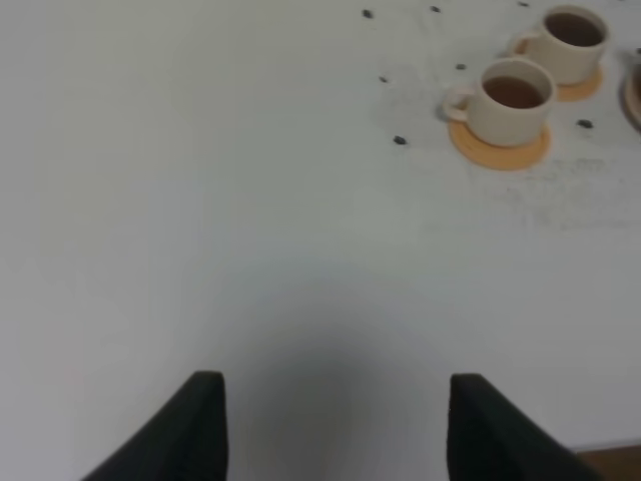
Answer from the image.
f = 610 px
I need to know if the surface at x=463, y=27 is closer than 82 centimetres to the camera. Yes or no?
yes

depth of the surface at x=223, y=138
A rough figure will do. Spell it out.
forty-three centimetres

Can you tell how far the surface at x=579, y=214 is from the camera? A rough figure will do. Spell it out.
forty-two centimetres

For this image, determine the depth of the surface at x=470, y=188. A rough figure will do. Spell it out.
forty-two centimetres

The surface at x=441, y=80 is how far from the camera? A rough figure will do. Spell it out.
forty-eight centimetres

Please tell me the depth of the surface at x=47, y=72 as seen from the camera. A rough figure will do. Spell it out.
forty-five centimetres

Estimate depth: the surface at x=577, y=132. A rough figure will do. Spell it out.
forty-six centimetres

